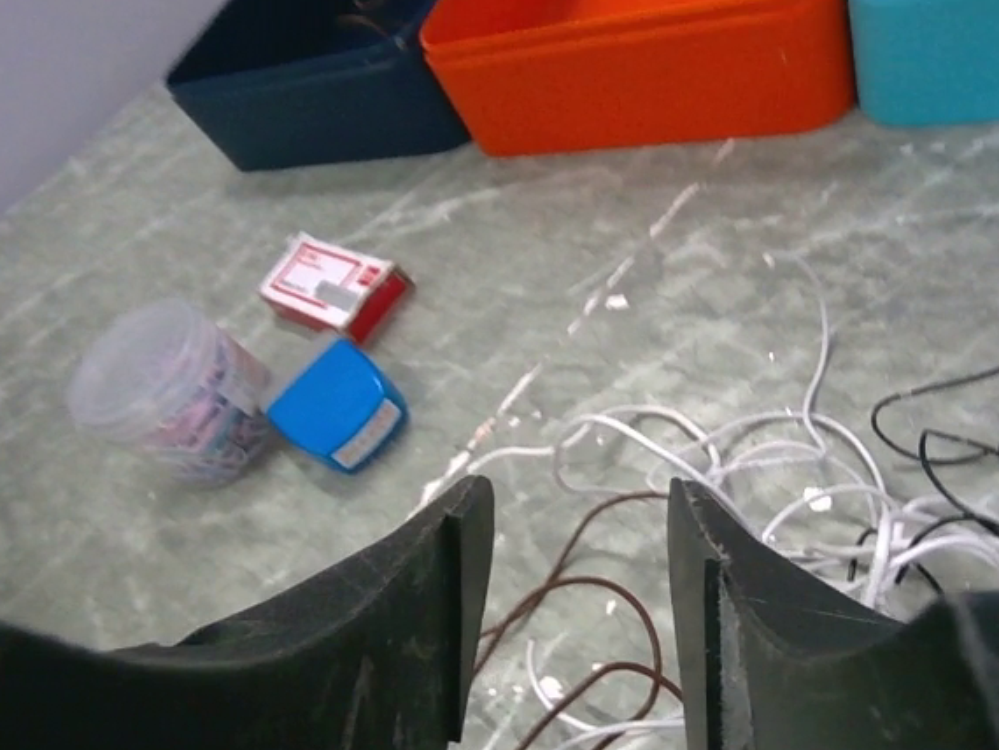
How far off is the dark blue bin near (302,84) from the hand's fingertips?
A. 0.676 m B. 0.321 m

B. 0.321 m

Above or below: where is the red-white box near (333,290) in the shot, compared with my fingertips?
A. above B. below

A. above

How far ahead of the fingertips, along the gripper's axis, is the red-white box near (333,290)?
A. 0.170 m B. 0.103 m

A. 0.170 m

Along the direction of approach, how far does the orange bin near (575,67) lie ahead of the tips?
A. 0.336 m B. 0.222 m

B. 0.222 m

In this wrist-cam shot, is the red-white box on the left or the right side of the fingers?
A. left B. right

A. left

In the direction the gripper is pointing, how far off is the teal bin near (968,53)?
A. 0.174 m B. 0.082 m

A. 0.174 m

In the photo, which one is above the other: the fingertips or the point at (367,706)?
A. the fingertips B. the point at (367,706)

A. the fingertips

